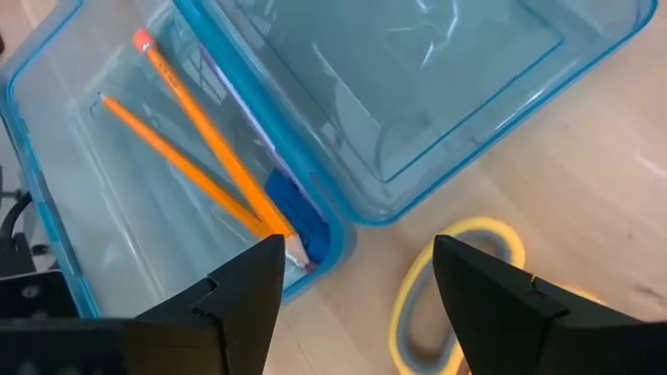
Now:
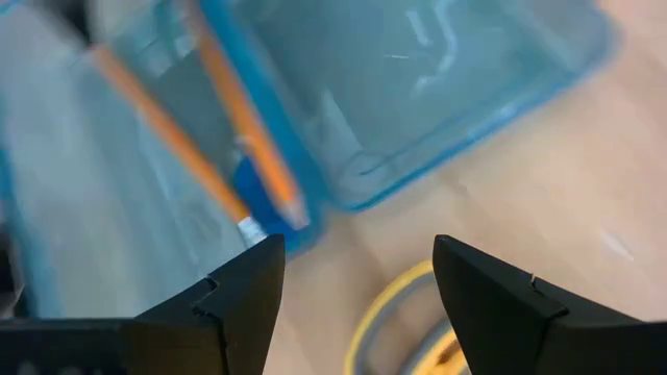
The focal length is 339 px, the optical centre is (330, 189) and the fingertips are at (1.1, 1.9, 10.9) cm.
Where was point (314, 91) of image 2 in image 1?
[325, 87]
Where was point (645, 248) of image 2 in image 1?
out of view
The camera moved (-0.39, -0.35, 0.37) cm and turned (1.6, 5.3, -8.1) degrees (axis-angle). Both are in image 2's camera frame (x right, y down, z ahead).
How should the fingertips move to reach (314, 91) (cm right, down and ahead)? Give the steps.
Match in image 1: (325, 87)
Lens distortion: small
Corrected for the turn = (325, 87) rotated by (-1.6, -5.3, 8.1) degrees = (308, 95)
Disparity in x = 308 - 314 = -6 px, too small to triangulate
Depth by eye ≈ 17.2 cm
Right of the camera = (x - centre x) * depth / focal length = (314 - 330) * 17.2 / 339 = -0.8 cm
Down from the camera = (y - centre y) * depth / focal length = (91 - 189) * 17.2 / 339 = -5.0 cm
From the fingertips = (right, down, depth) - fingertips = (-0.8, -5.0, 17.2) - (1.1, 1.9, 10.9) = (-1.9, -6.9, 6.3) cm
Is that point where the fingertips would close? no
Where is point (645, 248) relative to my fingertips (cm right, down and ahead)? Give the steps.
Match in image 1: out of view, so can't triangulate
Depth by eye ≈ 12.1 cm
Right of the camera ≈ 11.4 cm
Down from the camera ≈ 2.1 cm
From the fingertips = (right, down, depth) - fingertips = (11.4, 2.1, 12.1) - (1.1, 1.9, 10.9) = (10.3, 0.2, 1.2) cm
Is that point where the fingertips would close? no
